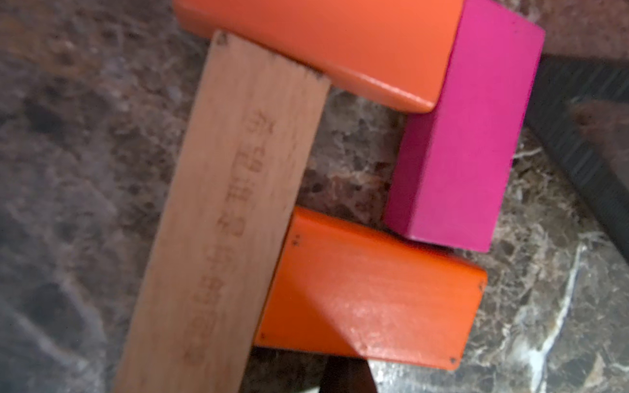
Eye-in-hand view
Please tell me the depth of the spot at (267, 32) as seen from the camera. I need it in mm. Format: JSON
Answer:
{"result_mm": 65}
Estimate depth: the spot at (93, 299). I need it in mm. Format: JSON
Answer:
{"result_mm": 80}
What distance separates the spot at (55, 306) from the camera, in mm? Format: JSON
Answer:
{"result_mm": 78}
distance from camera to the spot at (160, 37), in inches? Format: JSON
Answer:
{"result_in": 2.9}
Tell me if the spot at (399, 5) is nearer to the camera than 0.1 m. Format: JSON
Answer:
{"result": true}
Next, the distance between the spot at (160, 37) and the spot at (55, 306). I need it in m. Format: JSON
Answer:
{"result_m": 0.060}
